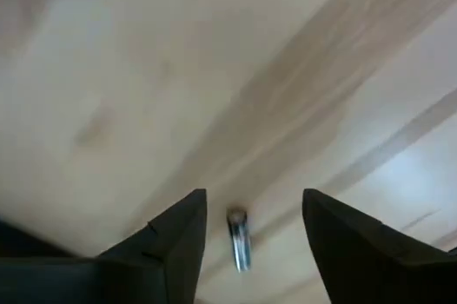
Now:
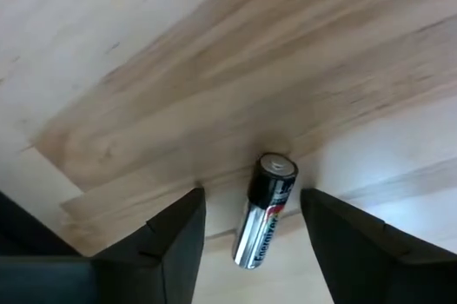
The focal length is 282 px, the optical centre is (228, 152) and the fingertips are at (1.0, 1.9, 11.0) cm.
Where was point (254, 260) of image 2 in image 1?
[245, 267]
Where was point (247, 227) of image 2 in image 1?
[235, 251]
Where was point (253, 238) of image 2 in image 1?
[239, 256]
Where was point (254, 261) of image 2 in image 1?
[245, 268]
